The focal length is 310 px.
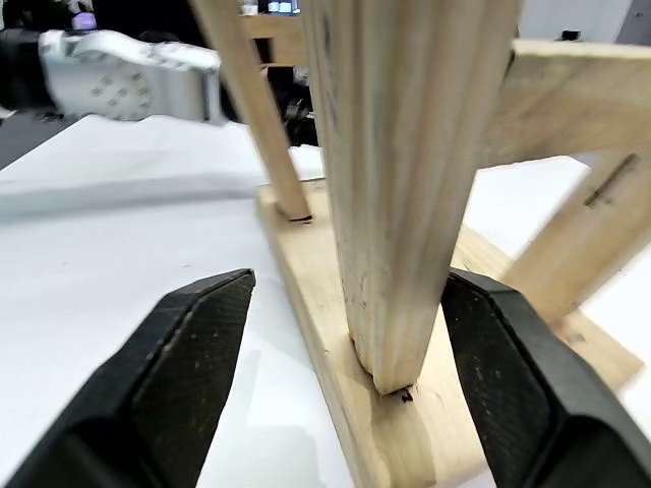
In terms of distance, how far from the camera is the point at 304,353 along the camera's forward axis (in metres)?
0.17

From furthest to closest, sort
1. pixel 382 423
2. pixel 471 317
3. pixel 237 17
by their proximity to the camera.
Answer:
pixel 237 17
pixel 382 423
pixel 471 317

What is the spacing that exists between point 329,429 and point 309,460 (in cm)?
1.5

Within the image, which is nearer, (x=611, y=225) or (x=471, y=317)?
(x=471, y=317)

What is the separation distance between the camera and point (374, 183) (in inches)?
2.49

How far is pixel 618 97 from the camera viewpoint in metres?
0.07

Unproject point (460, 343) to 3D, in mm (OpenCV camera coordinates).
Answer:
(33, 22, 82)

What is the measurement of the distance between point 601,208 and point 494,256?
10.0 centimetres

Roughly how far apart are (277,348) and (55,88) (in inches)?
11.05

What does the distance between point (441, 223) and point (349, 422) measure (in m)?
0.09

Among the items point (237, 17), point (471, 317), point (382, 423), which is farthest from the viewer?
point (237, 17)

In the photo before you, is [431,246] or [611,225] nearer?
[431,246]

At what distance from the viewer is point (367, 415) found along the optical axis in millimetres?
122

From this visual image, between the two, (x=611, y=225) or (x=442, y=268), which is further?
(x=611, y=225)

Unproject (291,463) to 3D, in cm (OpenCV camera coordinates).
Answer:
(-1.9, 8.4, 12.8)

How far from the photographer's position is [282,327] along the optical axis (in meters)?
0.19

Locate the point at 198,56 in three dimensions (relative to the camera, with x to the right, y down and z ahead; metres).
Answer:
(-0.115, -0.170, 0.259)

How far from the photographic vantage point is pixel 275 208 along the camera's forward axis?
0.27m

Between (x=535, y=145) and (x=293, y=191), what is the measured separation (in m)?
0.19

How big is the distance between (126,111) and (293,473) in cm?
30.8

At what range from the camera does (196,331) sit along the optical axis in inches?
2.64

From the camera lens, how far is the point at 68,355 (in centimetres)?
16.7

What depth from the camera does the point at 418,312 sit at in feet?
0.29
